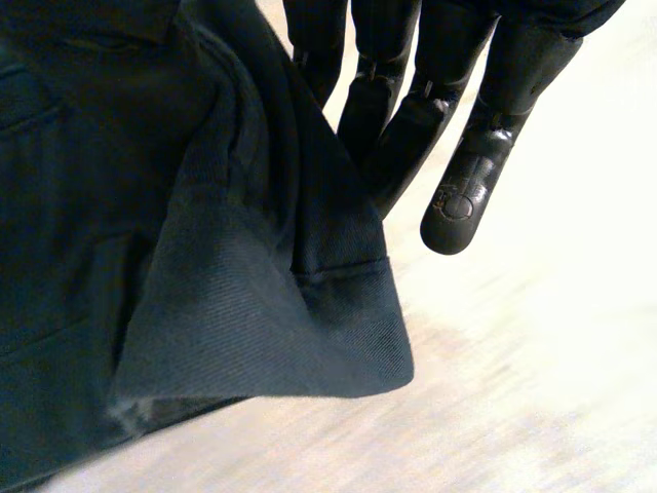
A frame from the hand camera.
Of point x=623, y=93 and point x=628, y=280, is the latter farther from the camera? no
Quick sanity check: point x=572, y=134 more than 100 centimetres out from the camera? no
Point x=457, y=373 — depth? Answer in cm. The depth is 53.0 centimetres.
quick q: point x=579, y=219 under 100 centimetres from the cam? yes
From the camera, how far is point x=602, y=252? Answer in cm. The depth is 59.8 centimetres.
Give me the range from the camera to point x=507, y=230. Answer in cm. Approximately 59.5 centimetres.
